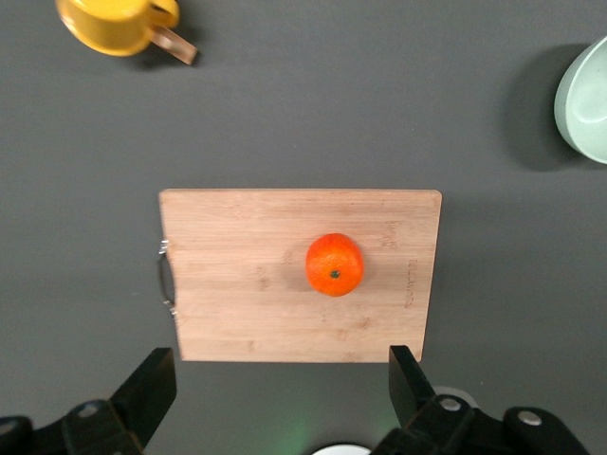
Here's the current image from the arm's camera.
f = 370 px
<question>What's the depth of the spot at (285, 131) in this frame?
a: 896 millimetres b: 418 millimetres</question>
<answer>b</answer>
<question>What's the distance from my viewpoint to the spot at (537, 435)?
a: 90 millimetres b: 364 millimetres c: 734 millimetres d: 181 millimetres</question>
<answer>a</answer>
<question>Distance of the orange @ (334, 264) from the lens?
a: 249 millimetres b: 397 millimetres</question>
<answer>b</answer>
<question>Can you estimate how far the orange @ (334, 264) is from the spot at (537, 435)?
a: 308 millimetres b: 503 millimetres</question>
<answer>a</answer>
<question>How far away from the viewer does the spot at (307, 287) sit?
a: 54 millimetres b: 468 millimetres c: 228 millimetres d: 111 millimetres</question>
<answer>b</answer>
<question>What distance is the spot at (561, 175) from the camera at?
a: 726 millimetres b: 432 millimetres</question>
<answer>b</answer>
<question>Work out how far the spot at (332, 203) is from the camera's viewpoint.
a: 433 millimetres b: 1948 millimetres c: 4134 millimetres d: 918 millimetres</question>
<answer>a</answer>
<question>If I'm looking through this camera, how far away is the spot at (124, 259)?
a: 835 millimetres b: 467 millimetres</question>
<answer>b</answer>
